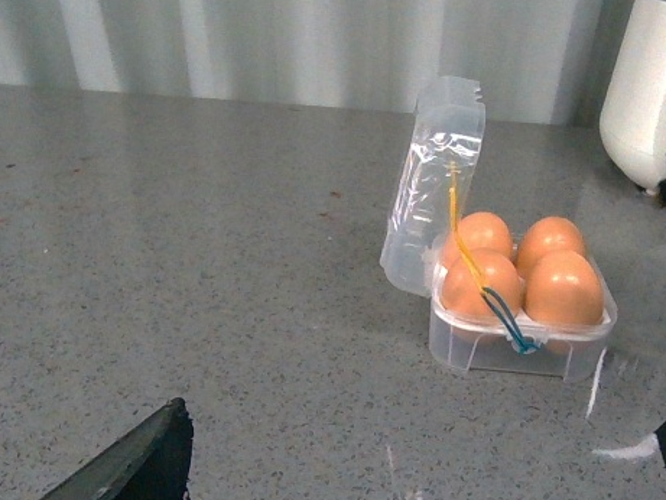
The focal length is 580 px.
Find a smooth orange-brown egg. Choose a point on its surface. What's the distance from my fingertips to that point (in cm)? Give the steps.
Where the fingertips would meet: pixel (425, 421), depth ≈ 10.2 cm
Smooth orange-brown egg: pixel (564, 294), depth ≈ 29.4 cm
Ahead = object depth - fingertip depth = 29.4 - 10.2 = 19.2 cm
Right of the fingertips ≈ 8.8 cm
Down from the fingertips ≈ -2.4 cm
Straight-line distance = √(ahead² + right² + down²) = √(19.2² + 8.8² + (-2.4)²) = 21.3 cm
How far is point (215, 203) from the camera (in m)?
0.488
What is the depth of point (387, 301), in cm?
37.2
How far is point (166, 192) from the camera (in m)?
0.501
